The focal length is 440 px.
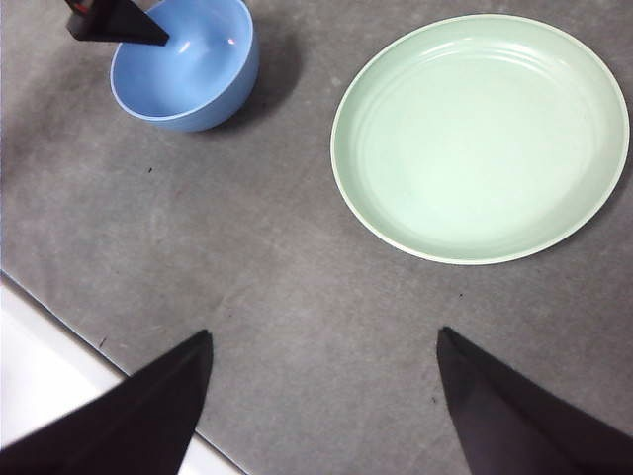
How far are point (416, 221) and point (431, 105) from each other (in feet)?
0.32

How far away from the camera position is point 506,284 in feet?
0.99

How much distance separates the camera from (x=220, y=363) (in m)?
0.34

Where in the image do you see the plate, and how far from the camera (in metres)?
(480, 134), 0.338 metres

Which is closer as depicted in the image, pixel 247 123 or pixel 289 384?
pixel 289 384

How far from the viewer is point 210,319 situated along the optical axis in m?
0.35

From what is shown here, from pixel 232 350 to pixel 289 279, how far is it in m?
0.07

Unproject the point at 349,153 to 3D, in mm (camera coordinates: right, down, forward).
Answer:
(20, -65, 352)

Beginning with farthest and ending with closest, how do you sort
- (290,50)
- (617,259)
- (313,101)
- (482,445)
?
(290,50) → (313,101) → (617,259) → (482,445)

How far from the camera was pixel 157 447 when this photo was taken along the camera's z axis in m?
0.09

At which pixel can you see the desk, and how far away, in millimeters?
[297,277], 344 millimeters

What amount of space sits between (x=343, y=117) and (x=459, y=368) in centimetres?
28.0

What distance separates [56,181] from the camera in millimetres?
445

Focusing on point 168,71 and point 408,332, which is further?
point 168,71

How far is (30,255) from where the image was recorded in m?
0.42

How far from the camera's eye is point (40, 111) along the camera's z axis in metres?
0.49

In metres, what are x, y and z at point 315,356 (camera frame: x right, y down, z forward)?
(-0.007, 0.087, 0.321)

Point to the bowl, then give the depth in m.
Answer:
(188,74), 0.432 m

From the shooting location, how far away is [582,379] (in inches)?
10.76

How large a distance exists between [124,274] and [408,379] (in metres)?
0.25
